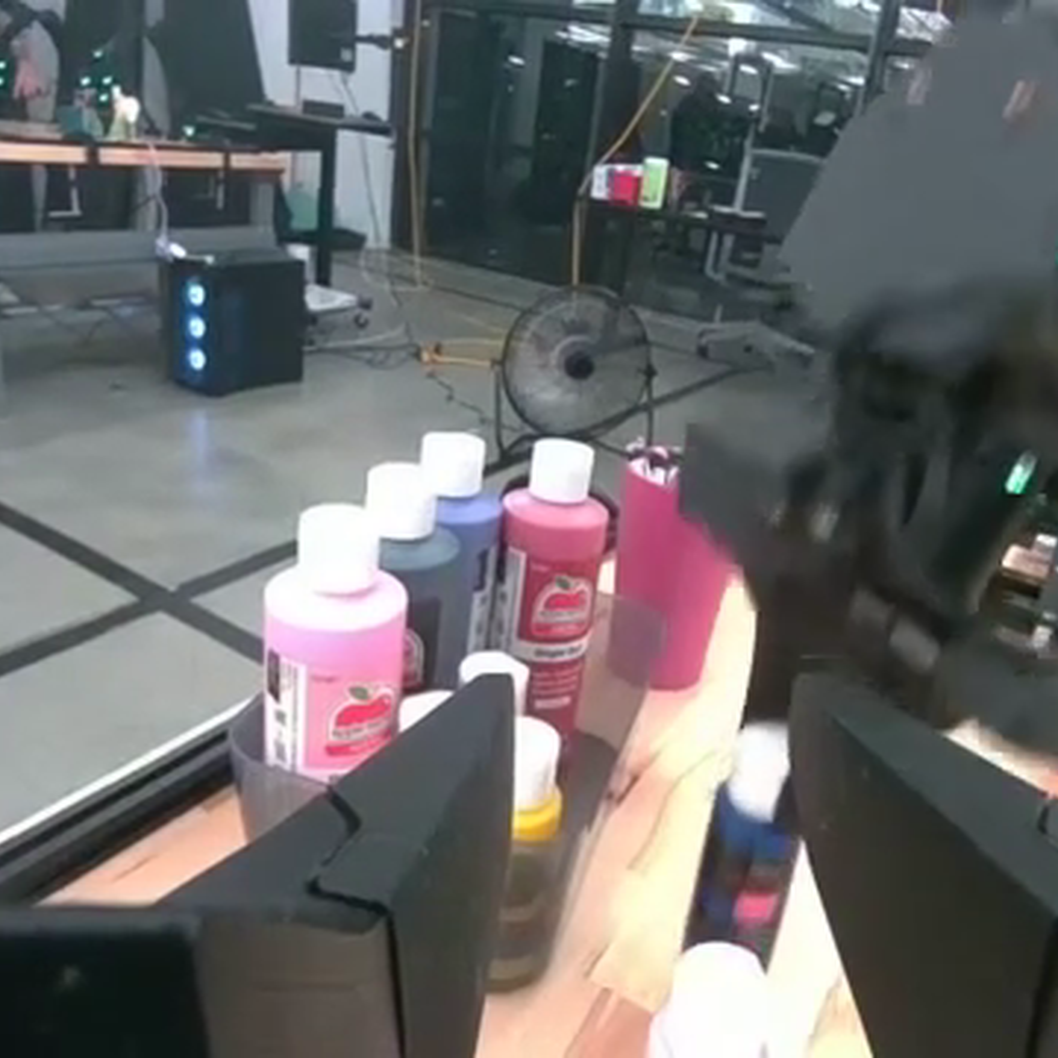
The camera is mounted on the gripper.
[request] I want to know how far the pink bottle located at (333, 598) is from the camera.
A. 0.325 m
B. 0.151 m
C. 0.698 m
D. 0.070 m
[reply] A. 0.325 m
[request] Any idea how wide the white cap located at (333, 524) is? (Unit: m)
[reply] 0.027 m
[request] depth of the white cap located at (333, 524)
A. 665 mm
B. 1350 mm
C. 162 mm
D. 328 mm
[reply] D. 328 mm
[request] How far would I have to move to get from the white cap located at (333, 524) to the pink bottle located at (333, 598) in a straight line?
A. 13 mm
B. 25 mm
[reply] B. 25 mm
